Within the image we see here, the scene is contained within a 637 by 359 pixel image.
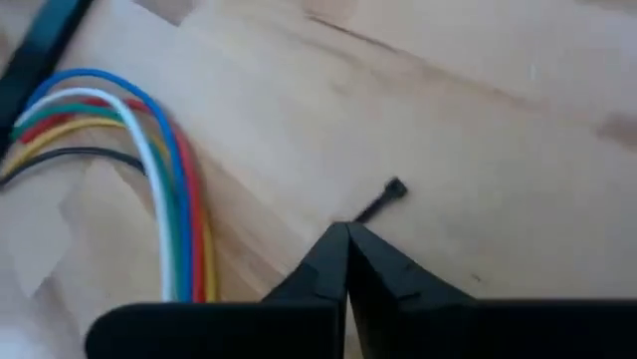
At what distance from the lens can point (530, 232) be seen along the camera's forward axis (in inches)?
4.01

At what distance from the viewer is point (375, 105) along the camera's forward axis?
5.31 inches

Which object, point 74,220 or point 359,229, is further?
point 74,220

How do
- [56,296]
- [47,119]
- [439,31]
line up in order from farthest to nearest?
[47,119] > [56,296] > [439,31]

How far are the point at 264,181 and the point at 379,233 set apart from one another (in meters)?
0.057

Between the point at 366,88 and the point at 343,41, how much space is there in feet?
0.097

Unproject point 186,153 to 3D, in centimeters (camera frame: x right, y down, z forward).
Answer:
(-6.8, -1.5, 16.4)

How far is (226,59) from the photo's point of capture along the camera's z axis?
0.176 metres

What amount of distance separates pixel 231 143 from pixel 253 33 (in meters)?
0.064

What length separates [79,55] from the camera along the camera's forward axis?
0.236 meters

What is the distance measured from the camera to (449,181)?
115 millimetres

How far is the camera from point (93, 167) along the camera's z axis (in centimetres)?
19.2

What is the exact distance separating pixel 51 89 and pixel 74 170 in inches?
3.02

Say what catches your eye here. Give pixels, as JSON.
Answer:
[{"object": "zip tie", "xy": [381, 199]}]

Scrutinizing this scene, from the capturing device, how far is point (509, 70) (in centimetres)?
11.9

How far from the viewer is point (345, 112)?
0.457ft

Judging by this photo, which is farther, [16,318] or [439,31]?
[16,318]

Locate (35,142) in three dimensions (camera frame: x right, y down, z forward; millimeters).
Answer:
(-191, -27, 213)
